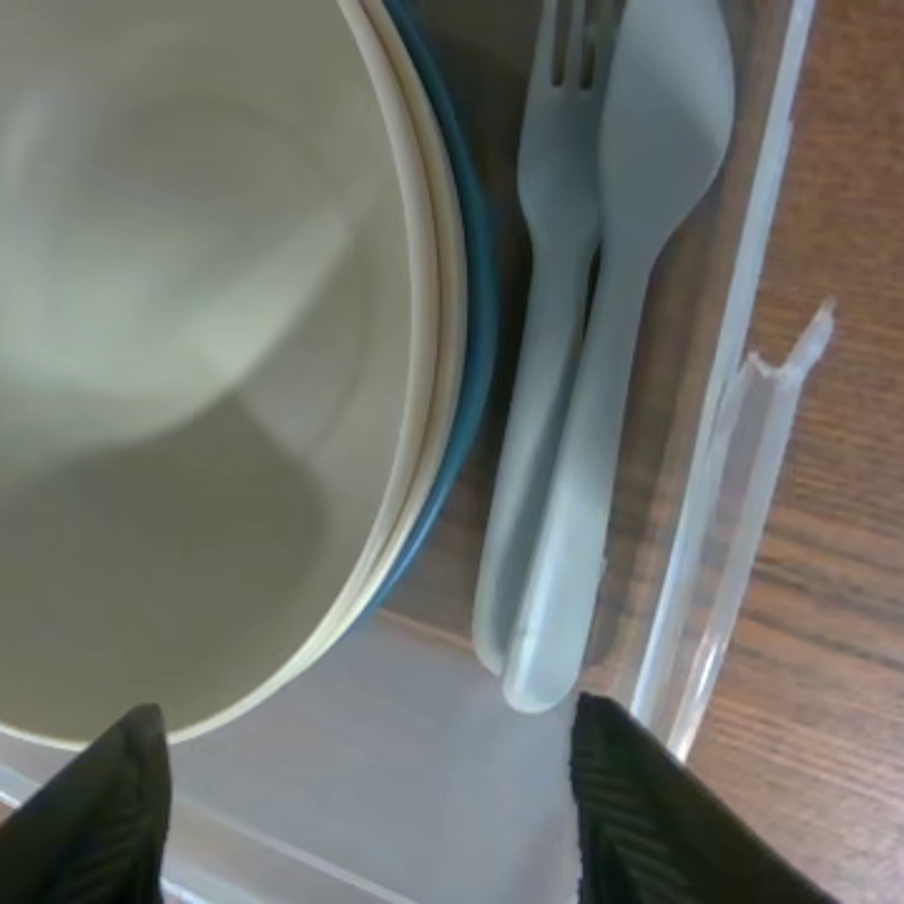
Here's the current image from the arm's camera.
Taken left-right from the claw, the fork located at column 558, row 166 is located 4.8 centimeters right.
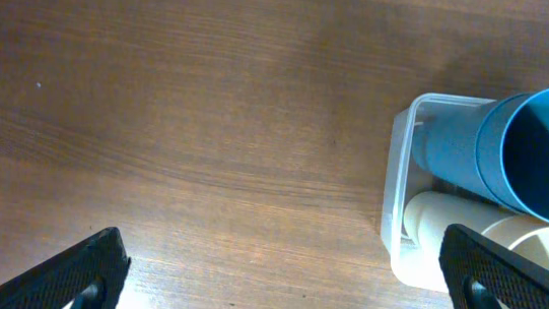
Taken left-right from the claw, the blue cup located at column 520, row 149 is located 21.3 centimeters right.
